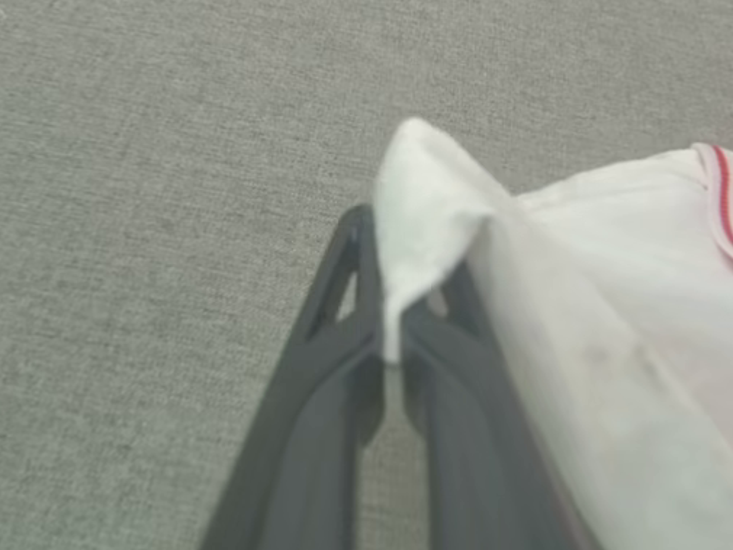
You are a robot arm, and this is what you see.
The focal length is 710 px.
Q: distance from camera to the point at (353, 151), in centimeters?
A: Around 22.2 centimeters.
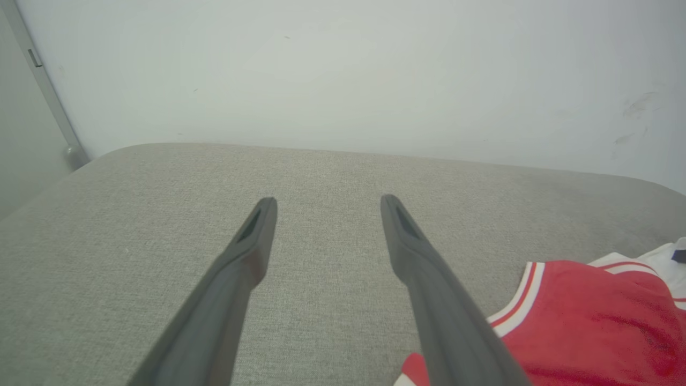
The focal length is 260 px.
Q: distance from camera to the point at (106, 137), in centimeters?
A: Around 65.2 centimeters.
